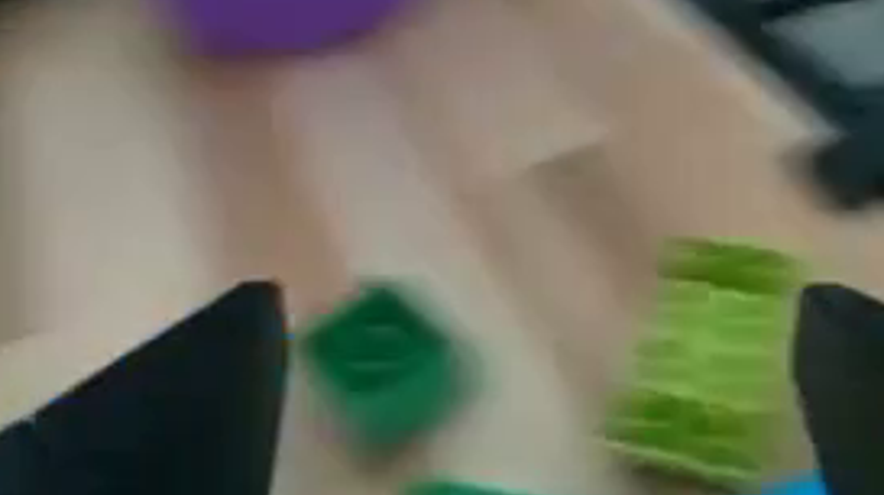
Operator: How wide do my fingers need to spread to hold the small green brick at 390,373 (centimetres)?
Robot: around 3 cm
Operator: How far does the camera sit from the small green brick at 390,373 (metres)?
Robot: around 0.25 m
